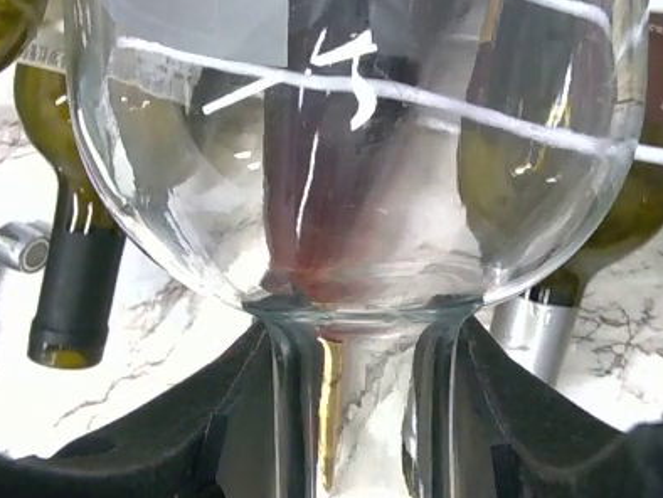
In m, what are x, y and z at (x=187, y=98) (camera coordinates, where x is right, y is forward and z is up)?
(-0.020, 0.092, 0.021)

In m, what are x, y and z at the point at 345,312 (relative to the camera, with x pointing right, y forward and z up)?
(0.002, 0.106, -0.010)

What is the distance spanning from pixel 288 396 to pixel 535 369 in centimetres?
12.9

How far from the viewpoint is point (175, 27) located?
91mm

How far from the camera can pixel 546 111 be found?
3.57 inches

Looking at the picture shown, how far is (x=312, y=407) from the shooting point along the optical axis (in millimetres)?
117

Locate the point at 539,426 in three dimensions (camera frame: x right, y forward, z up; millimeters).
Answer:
(25, 77, -21)

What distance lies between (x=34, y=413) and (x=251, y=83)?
324mm

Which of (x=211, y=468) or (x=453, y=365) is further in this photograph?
(x=453, y=365)

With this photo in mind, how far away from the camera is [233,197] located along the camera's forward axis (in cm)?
9.6

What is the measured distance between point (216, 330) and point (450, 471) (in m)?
0.212

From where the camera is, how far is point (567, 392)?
10.57 inches

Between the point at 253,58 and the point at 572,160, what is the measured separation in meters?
0.048

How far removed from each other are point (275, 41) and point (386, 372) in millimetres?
58

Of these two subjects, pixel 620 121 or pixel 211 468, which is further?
pixel 620 121

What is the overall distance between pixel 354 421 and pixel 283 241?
0.037 metres

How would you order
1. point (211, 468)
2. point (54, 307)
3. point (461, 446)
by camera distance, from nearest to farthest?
point (211, 468)
point (461, 446)
point (54, 307)

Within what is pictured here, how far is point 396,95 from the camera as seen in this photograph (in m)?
0.087

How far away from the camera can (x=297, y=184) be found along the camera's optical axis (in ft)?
0.302

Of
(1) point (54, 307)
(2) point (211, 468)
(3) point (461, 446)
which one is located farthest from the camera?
(1) point (54, 307)

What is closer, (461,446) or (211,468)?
(211,468)

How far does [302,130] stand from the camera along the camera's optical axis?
8.9 cm

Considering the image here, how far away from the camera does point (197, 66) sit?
91mm
